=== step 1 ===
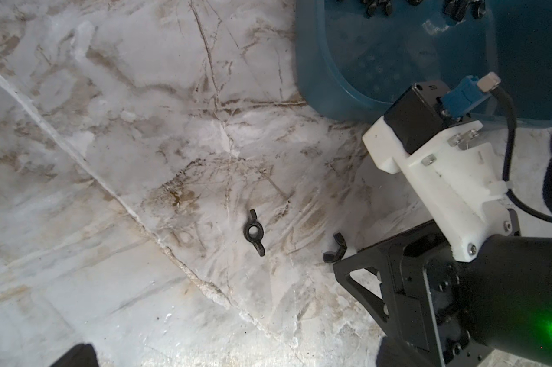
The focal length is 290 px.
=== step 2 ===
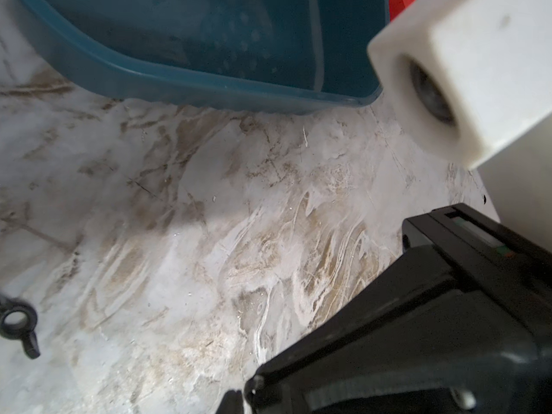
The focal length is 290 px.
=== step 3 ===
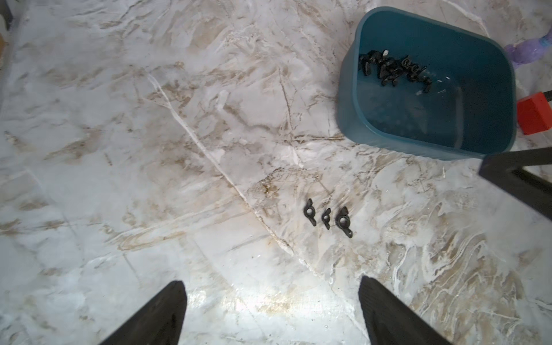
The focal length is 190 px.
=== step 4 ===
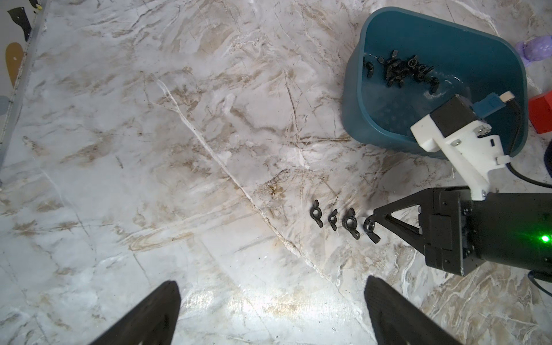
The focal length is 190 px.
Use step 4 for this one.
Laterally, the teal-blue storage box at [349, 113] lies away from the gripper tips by 10.3 cm right.
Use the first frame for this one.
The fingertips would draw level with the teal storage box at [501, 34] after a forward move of 26.6 cm.
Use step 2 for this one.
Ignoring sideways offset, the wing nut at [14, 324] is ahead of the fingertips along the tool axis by 4.7 cm.
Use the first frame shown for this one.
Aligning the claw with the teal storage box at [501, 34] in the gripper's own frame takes 26.5 cm right and 8.8 cm up.
